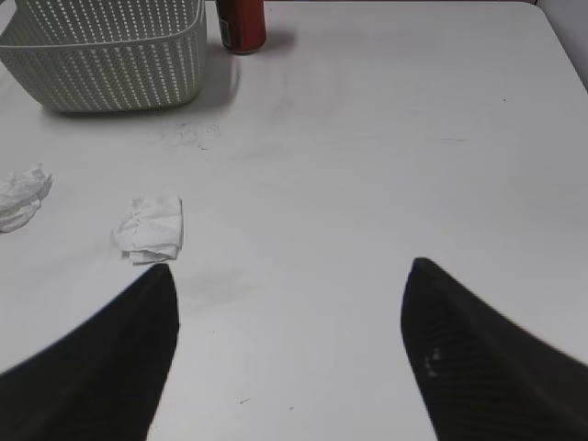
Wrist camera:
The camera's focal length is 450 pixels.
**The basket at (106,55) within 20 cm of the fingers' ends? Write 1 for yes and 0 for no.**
0

